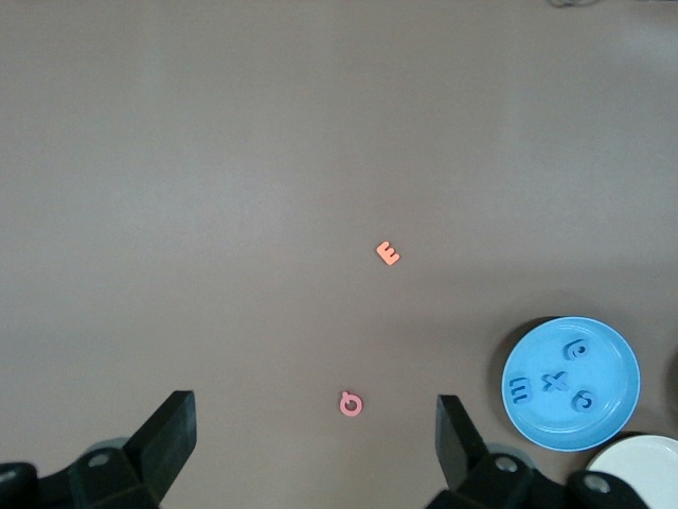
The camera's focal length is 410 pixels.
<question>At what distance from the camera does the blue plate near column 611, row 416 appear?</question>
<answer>59.8 cm</answer>
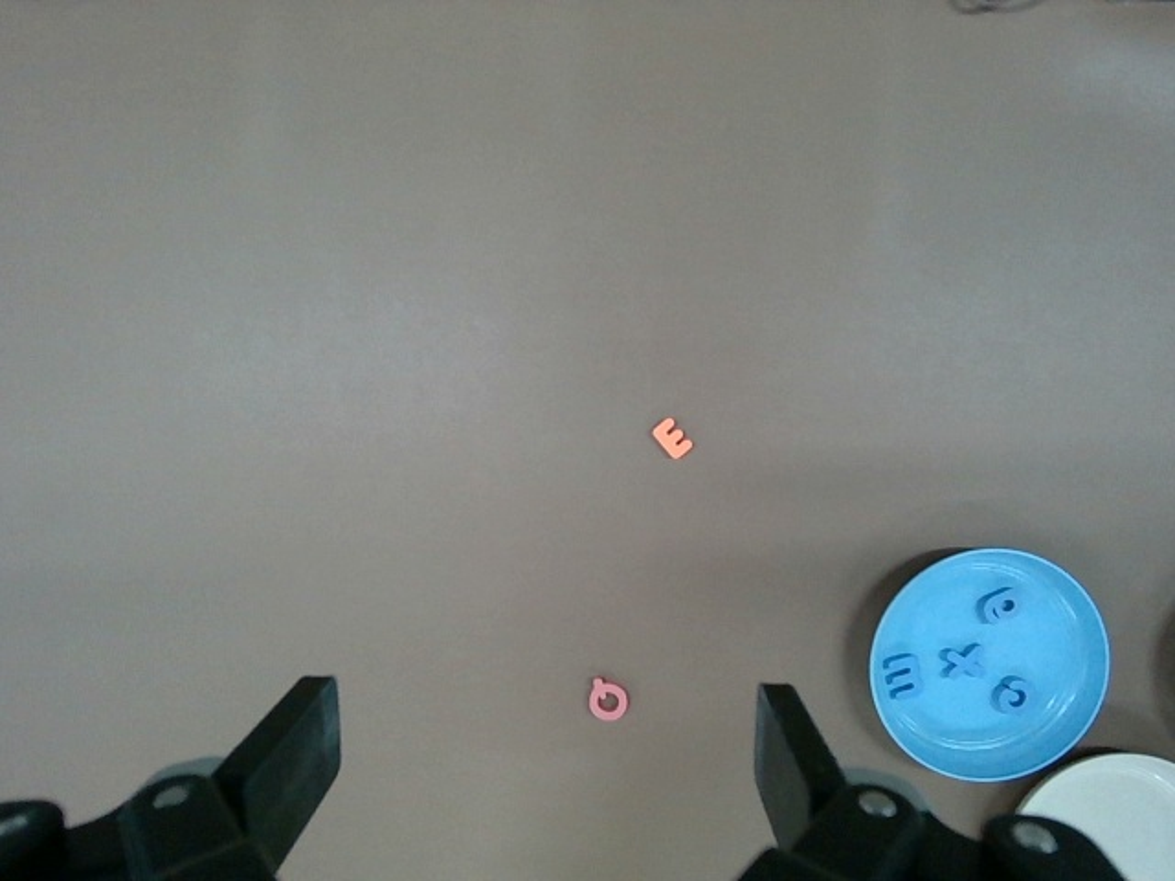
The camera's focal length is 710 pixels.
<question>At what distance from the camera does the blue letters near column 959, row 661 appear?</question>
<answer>60.4 cm</answer>
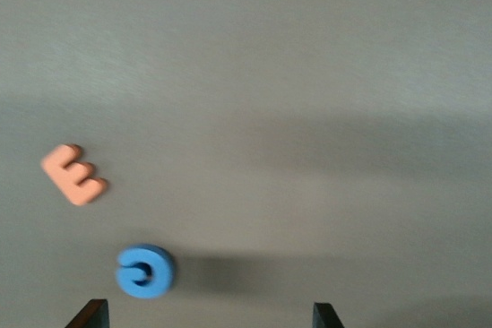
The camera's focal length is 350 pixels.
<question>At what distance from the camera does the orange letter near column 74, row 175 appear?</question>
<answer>19.2 cm</answer>
